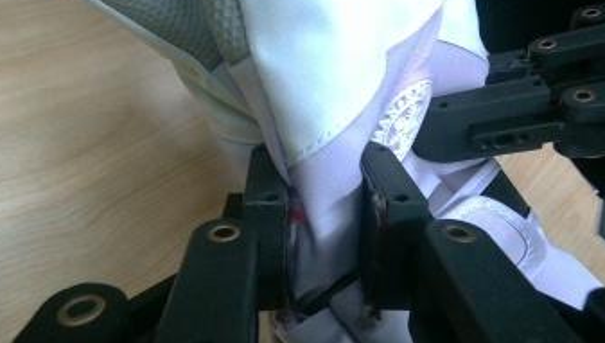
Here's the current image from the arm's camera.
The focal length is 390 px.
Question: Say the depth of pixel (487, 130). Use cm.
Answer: 10.8 cm

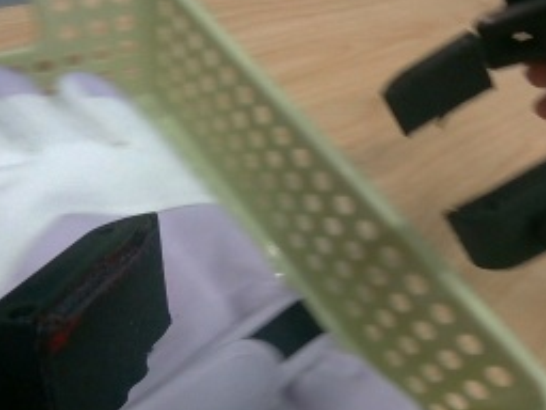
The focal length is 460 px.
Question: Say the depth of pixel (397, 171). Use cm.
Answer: 31.3 cm

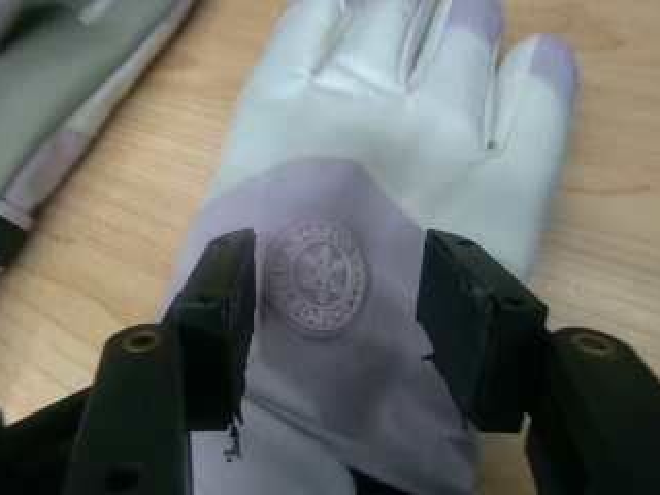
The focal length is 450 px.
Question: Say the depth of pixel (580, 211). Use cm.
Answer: 15.9 cm

